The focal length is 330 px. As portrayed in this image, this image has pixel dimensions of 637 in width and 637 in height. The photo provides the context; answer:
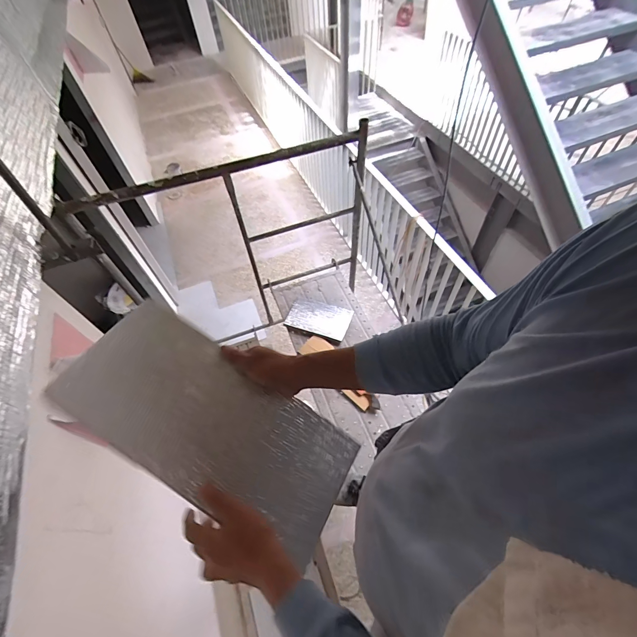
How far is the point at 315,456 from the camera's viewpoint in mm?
521

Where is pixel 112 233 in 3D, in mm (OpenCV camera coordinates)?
(-1326, -549, 2128)

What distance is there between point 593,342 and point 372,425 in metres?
1.248

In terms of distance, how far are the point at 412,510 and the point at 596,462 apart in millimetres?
150

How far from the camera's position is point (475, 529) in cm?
22.7

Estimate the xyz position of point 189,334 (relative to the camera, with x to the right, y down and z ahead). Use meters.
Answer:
(-0.211, 0.026, 0.541)

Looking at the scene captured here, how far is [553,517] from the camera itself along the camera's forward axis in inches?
7.69

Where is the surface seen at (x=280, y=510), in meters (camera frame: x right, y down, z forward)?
(-0.055, 0.278, 0.479)

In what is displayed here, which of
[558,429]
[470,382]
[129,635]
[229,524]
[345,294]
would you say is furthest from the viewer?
[345,294]

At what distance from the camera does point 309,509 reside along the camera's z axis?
491 millimetres

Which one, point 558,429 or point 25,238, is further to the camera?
point 25,238

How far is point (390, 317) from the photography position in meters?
2.585

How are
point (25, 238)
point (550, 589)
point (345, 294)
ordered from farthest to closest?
point (345, 294)
point (25, 238)
point (550, 589)

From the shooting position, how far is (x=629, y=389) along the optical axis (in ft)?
0.568

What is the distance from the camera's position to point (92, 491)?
98.1cm

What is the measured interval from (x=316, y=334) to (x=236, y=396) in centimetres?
109.3

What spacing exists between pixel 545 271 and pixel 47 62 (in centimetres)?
83.8

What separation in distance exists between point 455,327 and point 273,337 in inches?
89.02

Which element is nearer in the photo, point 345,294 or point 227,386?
point 227,386

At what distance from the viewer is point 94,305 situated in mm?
2314

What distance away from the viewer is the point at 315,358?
49.1 centimetres

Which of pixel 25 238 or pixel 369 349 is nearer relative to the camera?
pixel 25 238

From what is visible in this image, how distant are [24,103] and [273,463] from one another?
1.987ft
